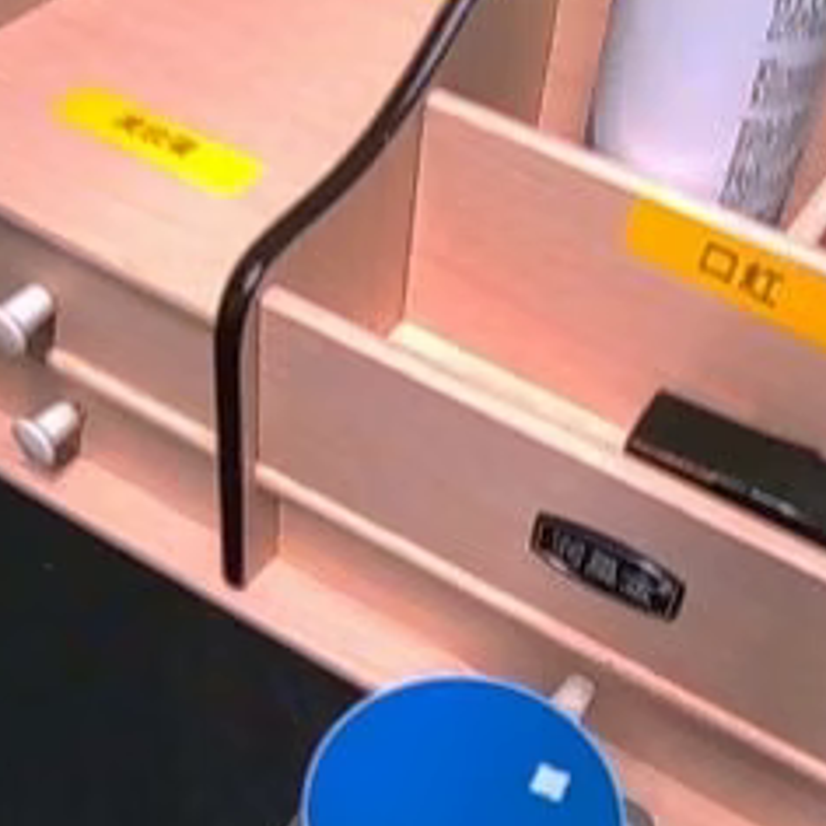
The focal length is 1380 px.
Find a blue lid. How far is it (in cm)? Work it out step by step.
Pixel: (463, 803)
Endpoints: (302, 824), (621, 824)
Size in pixels = 621 − 302 = 319 px
Actual size ≈ 5.2 cm
Distance from the camera = focal length × actual size / size in pixels = 1380 × 5.2 / 319 = 22.5 cm
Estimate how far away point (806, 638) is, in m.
0.235
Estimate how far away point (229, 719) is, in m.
0.297
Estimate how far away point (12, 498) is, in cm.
33.2
